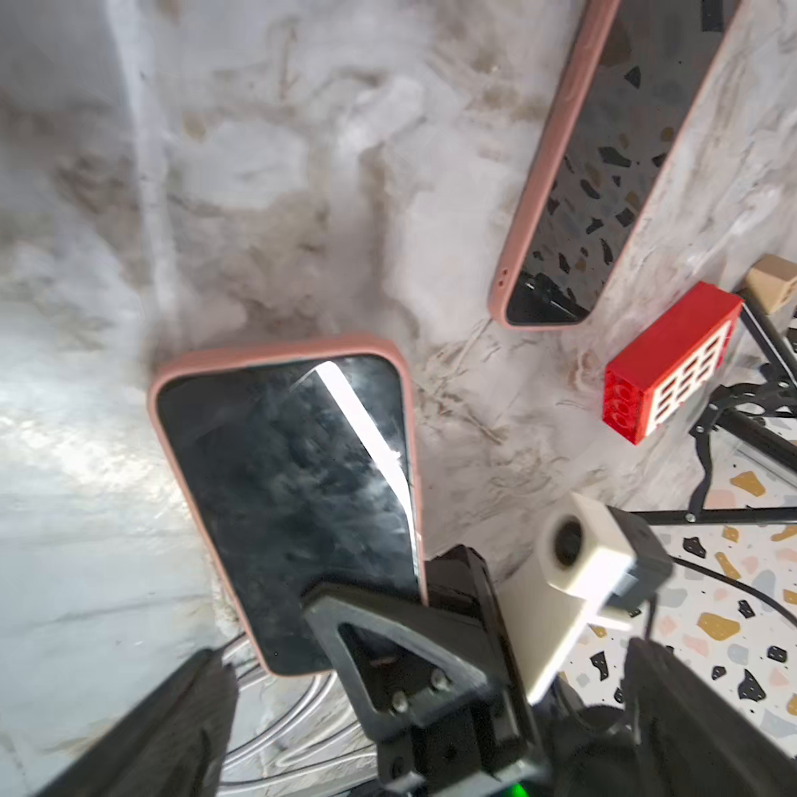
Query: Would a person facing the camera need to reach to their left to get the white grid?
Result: yes
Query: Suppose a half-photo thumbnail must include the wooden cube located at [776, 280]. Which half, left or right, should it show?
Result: right
